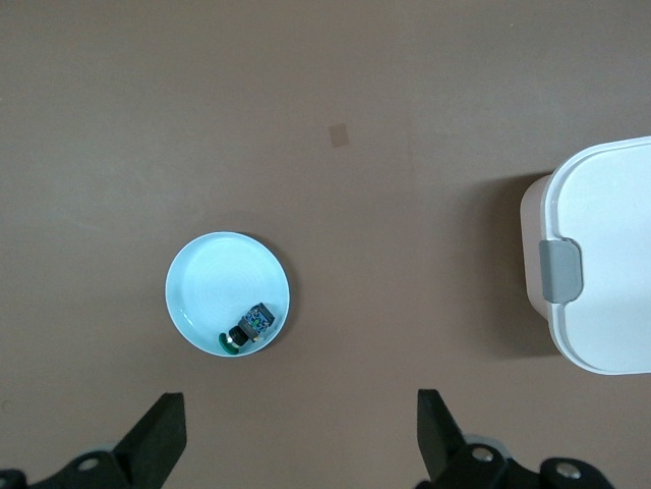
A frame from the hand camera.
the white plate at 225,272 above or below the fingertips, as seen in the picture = above
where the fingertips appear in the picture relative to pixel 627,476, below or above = above
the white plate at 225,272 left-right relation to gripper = left
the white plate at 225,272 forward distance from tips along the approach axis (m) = 0.422
